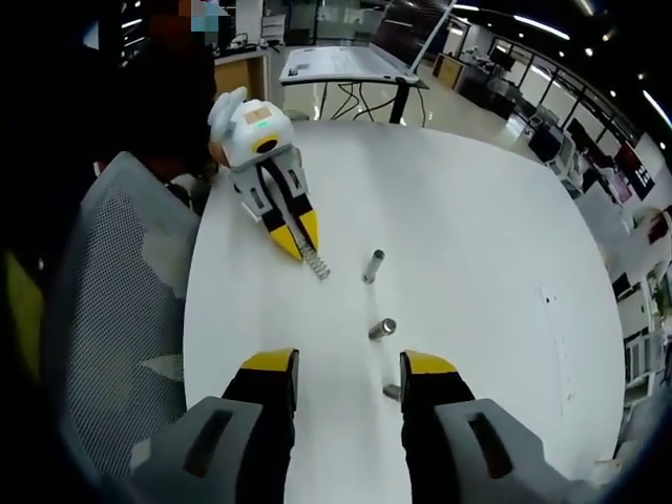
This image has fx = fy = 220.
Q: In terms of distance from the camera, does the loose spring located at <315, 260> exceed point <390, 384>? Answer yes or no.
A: yes
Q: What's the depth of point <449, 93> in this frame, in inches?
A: 127.6
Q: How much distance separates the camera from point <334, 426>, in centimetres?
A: 18.3
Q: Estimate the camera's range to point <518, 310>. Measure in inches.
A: 10.6
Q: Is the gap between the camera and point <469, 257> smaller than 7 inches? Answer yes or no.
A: no
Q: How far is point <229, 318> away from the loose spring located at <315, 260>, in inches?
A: 5.0
